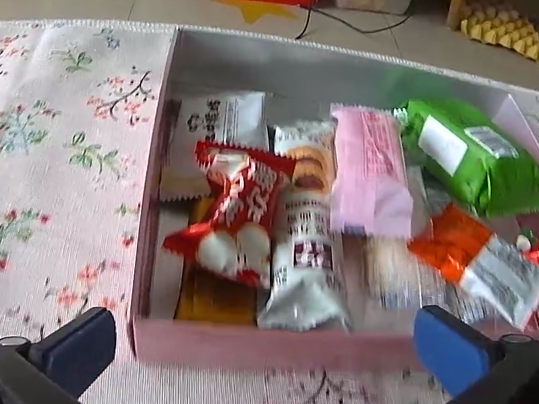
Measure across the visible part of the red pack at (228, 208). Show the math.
Actual size ≈ 5.9 cm
Edges: (214, 274), (241, 148)
Size in the image = √((241 - 214)² + (274 - 148)²) = 129 px
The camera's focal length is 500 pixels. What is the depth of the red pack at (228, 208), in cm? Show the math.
Depth = focal length · actual size / size in the image = 500 · 5.9 / 129 = 22.9 cm
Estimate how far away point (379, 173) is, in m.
0.233
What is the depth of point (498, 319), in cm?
21.5
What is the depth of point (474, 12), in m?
1.167
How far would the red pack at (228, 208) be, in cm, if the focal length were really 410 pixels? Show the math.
Depth = focal length · actual size / size in the image = 410 · 5.9 / 129 = 18.8 cm
